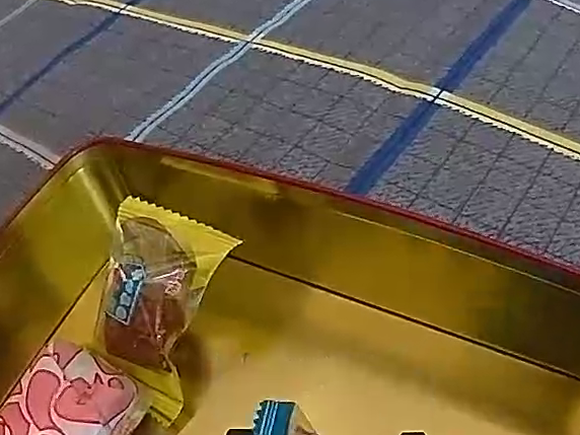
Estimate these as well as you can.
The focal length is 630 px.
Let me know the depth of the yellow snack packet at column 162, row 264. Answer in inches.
6.8 in
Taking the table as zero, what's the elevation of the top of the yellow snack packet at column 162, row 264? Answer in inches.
1.3 in
